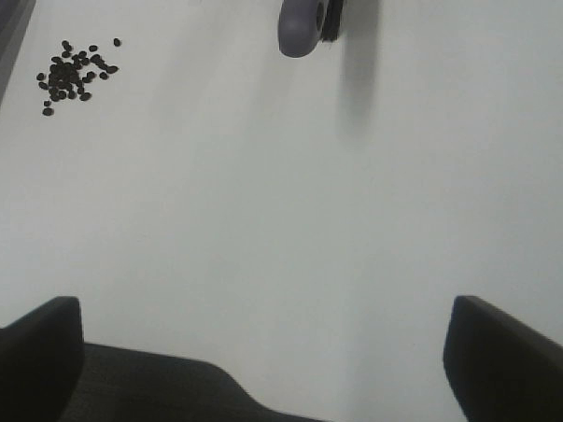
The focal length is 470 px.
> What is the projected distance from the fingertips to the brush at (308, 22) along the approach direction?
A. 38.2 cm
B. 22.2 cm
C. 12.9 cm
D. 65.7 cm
B
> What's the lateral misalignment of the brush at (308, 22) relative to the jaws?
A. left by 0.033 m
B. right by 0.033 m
B
